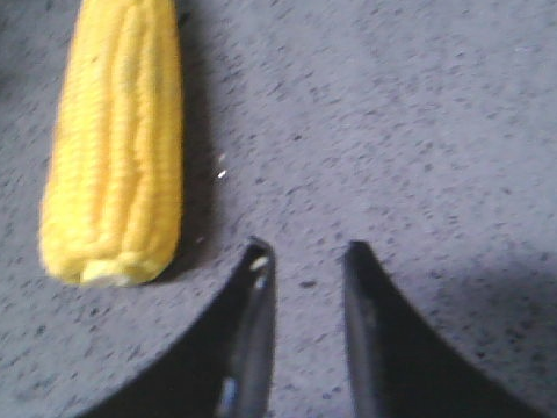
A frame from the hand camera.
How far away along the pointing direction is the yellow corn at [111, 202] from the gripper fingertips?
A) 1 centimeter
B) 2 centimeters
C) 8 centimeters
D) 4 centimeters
C

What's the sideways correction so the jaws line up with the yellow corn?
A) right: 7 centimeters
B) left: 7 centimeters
B

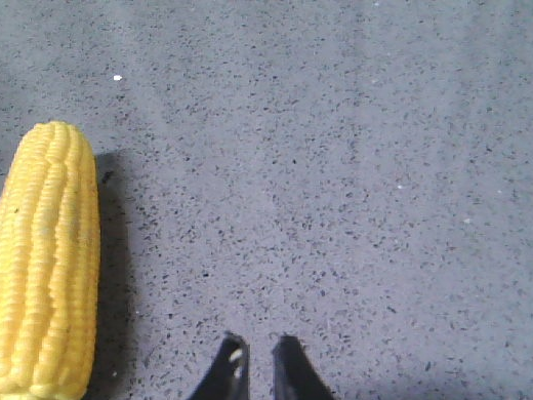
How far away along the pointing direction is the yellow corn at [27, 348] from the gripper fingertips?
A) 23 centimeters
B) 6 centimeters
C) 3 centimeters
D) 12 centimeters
B

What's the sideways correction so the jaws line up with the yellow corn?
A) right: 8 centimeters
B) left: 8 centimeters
B

